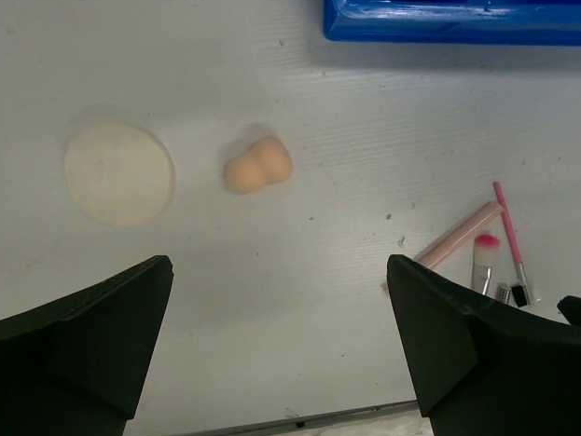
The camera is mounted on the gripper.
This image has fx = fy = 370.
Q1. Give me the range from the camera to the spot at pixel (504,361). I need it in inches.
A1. 3 inches

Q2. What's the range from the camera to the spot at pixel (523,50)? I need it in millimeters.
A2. 297 millimeters

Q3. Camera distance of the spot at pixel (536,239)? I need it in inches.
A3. 13 inches

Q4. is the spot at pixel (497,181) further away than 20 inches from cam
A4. no

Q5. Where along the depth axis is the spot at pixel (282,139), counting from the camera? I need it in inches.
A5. 12 inches

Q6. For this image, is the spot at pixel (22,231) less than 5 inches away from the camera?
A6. no

